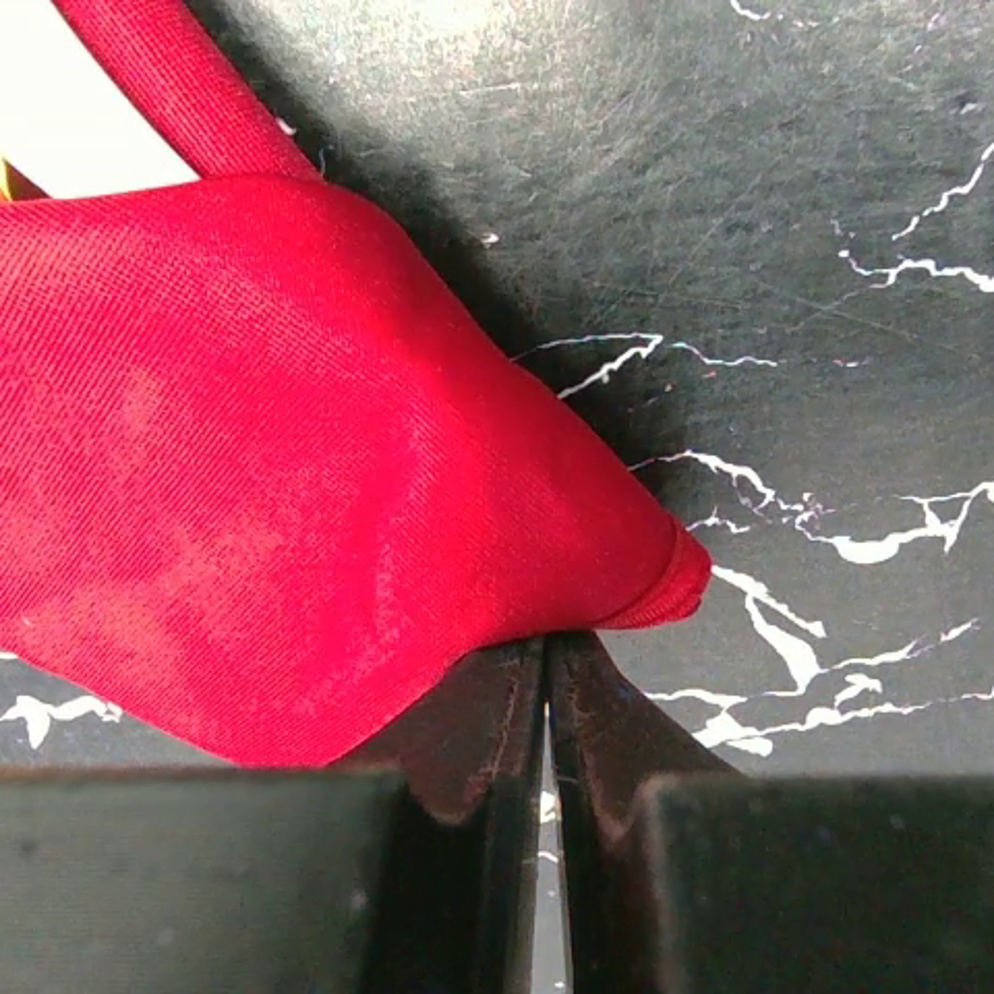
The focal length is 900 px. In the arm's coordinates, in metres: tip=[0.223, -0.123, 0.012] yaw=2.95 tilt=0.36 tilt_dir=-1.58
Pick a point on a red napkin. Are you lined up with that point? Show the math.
Red napkin: pixel (139, 423)
Going straight down, the gripper lands at: (545, 609)
Offset right in the image: about -0.049 m
Offset up in the image: about 0.043 m
Image right, in the arm's axes = (cos(yaw), sin(yaw)) = (cos(2.95), sin(2.95)) = (-0.982, 0.190)
Image up, in the arm's axes = (-sin(yaw), cos(yaw)) = (-0.190, -0.982)
Move = offset right * image right + offset up * image up = -0.049 * (-0.982, 0.190) + 0.043 * (-0.190, -0.982) = (0.040, -0.052) m
Goal = tip + move = (0.223, -0.123) + (0.040, -0.052) = (0.263, -0.175) m
Distance to move = sqrt(0.040^2 + (-0.052)^2) = 0.066 m
Lined up (within 0.02 m)? 0.066 >= 0.02, so no
